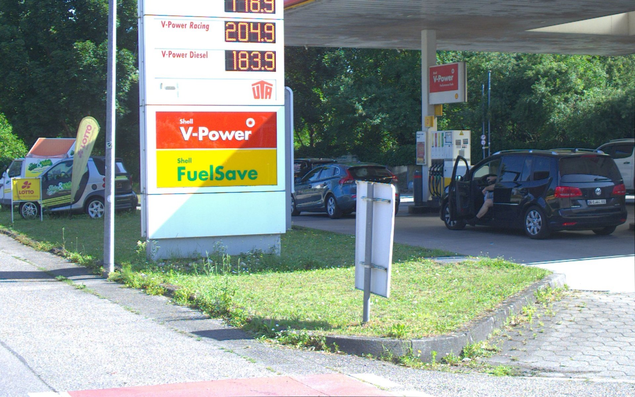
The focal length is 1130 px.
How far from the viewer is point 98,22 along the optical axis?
43727mm

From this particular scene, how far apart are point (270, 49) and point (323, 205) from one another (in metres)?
13.3

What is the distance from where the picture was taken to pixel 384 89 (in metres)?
46.8

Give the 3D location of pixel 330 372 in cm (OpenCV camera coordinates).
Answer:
(11, 135, 866)

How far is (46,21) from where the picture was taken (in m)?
44.4

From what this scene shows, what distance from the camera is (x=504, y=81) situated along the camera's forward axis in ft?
148

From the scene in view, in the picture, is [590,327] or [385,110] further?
[385,110]

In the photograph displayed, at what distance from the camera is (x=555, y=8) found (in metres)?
25.6

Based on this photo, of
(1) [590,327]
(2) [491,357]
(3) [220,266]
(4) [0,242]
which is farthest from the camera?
(4) [0,242]

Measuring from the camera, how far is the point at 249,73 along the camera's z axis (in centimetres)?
1587

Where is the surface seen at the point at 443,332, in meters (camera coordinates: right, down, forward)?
(1.15, 1.24, 10.20)

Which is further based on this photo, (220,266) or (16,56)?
(16,56)

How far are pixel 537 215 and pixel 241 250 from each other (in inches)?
270

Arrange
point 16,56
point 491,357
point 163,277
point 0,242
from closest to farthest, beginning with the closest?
1. point 491,357
2. point 163,277
3. point 0,242
4. point 16,56

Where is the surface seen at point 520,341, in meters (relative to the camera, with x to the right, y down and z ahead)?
(1.95, 1.39, 10.75)

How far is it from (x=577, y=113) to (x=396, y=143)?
8.99 metres

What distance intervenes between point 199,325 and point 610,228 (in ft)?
36.7

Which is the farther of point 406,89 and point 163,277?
point 406,89

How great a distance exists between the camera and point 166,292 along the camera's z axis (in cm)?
1312

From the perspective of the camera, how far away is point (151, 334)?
10.5 metres

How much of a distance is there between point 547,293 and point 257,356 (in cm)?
464

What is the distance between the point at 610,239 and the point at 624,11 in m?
7.90

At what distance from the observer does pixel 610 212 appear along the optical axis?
20093mm
